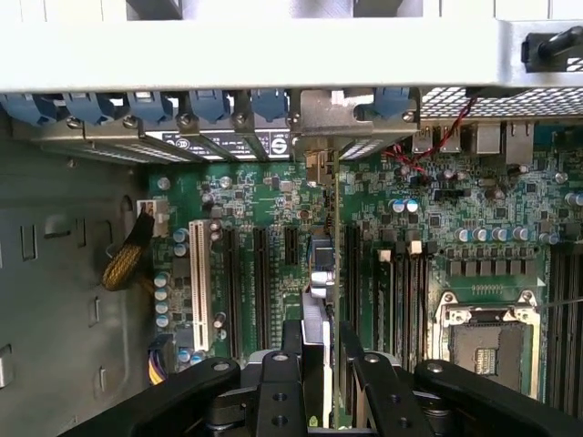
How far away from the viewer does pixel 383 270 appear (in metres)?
0.243

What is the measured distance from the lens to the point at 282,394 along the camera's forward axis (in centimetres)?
8.6

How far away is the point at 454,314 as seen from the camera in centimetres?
24.3

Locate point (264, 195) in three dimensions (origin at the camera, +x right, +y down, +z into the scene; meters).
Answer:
(-0.018, -0.018, 0.242)

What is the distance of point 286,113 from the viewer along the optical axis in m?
0.123

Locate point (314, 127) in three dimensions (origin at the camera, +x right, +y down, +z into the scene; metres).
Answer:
(0.008, -0.033, 0.122)

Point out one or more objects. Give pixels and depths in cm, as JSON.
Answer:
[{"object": "thin green-and-black gpu card", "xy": [316, 290], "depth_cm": 14.5}]

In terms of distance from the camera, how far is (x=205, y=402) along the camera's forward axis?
93mm

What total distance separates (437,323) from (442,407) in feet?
0.540

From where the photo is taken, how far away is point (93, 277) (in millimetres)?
186

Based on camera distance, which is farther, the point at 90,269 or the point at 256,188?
the point at 256,188

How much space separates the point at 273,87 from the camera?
90mm

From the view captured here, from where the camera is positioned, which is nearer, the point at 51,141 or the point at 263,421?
the point at 263,421

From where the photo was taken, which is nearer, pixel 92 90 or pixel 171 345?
pixel 92 90

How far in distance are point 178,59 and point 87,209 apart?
0.125 metres

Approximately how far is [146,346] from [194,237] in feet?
0.281

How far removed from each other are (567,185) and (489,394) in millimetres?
220

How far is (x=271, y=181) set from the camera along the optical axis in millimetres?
241
